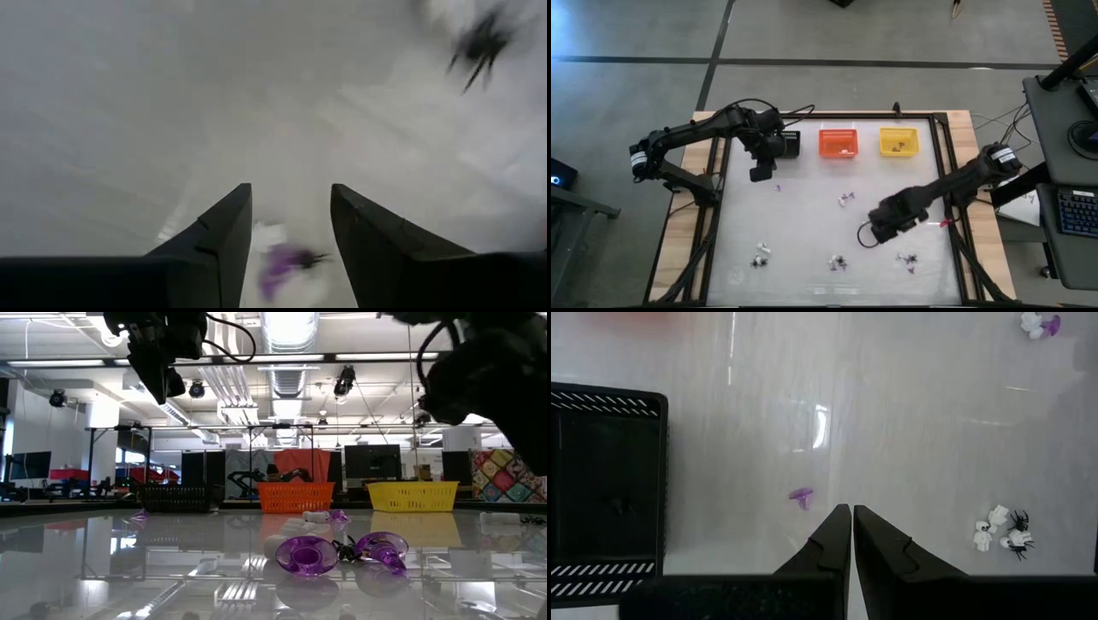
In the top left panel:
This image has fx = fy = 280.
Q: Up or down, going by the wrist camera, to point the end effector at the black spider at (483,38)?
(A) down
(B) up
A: (B)
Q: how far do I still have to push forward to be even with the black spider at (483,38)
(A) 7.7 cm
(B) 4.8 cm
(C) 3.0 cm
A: (C)
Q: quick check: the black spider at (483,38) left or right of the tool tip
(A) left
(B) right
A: (B)
